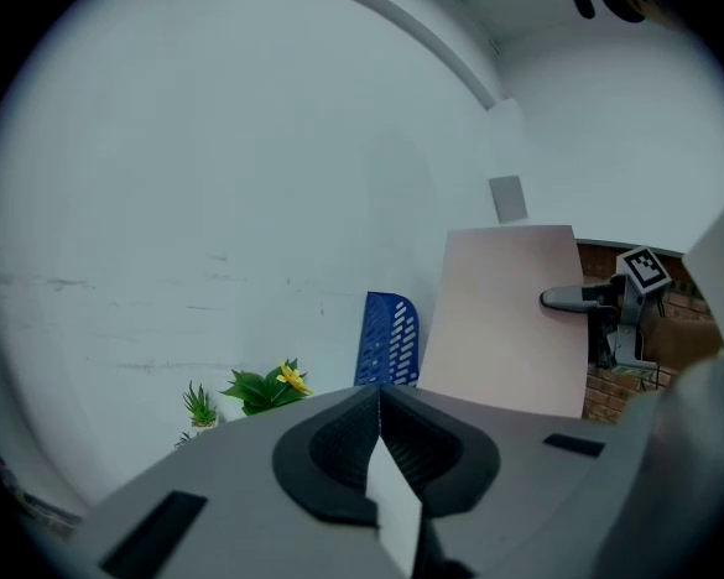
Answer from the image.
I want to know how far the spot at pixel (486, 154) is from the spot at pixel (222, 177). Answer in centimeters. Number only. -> 102.5
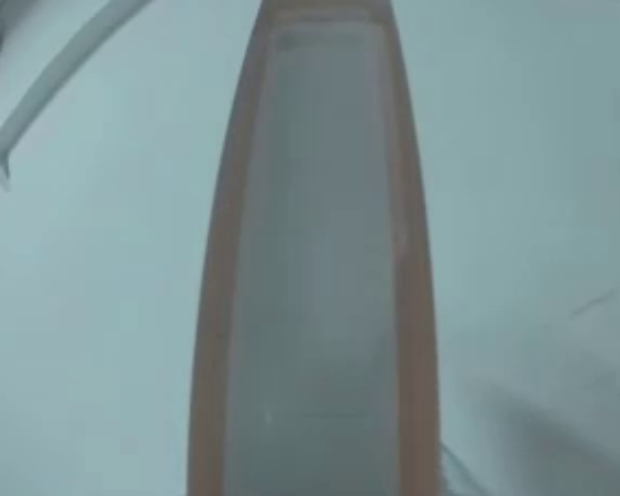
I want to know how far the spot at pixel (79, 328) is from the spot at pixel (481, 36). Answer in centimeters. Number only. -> 89.4
